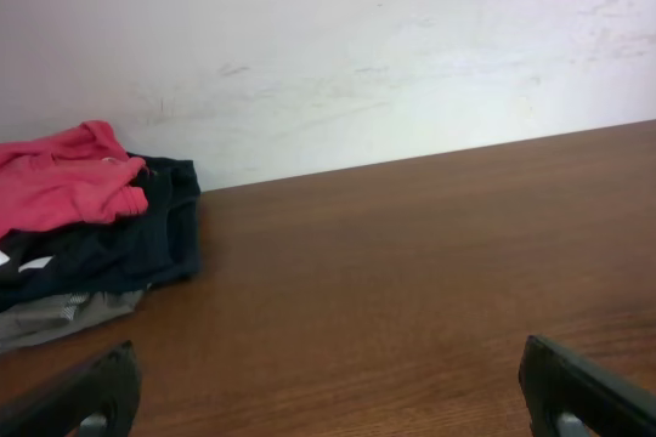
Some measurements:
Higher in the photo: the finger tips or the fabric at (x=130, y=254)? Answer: The fabric at (x=130, y=254).
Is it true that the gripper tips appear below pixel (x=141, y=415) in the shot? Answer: No.
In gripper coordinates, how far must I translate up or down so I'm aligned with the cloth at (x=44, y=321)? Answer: 16.3 centimeters down.
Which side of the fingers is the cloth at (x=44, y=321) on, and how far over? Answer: 25.8 centimeters to the left.
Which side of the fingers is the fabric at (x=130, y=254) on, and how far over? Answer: 19.2 centimeters to the left.
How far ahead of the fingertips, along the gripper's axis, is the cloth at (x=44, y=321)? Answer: 20.2 centimeters.
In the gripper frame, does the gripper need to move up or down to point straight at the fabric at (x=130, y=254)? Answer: Down.
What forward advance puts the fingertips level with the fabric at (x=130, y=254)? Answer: 24.9 centimeters.
